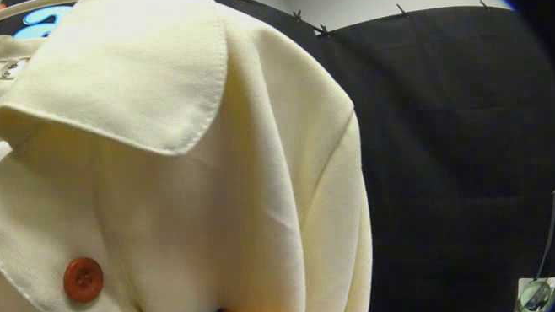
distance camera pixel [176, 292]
10.3 cm
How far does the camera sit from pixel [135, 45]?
8.3 cm
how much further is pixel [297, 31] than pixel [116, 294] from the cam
123.4 cm
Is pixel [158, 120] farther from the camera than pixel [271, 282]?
no
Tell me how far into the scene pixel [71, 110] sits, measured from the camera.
6.0 cm
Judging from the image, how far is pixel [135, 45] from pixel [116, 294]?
11.9 cm
